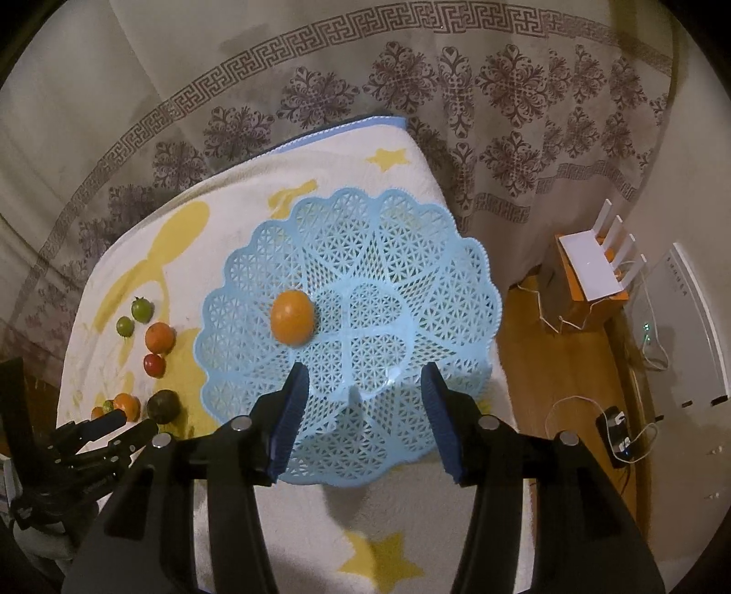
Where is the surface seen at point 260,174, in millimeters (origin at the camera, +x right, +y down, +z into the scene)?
(-151, -186, 369)

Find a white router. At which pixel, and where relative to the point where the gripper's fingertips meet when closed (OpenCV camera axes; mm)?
[594,270], offset (662, -120, 471)

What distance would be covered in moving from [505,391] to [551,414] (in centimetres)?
76.3

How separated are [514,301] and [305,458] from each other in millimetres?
933

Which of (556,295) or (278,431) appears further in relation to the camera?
(556,295)

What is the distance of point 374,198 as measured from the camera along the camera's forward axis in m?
0.217

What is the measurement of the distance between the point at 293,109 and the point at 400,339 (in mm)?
438

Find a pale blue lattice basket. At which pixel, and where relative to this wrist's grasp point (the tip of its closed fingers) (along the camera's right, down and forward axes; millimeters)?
[457, 255], offset (63, -66, 54)

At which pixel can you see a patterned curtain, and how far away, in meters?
[502,92], 0.312 meters

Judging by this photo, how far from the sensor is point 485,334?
0.148 meters

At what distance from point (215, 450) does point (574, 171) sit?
833mm

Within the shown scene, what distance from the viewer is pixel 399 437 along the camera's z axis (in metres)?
0.150

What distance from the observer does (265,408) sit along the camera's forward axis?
0.086 m

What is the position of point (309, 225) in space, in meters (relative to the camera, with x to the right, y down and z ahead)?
(-0.047, -0.066, 0.239)

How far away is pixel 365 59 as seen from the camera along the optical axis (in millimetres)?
318

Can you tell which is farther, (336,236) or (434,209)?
(336,236)

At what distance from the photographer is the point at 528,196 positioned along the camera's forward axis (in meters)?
0.463

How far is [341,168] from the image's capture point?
1.028ft

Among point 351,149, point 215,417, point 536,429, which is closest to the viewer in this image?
point 215,417

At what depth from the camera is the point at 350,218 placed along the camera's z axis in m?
0.233
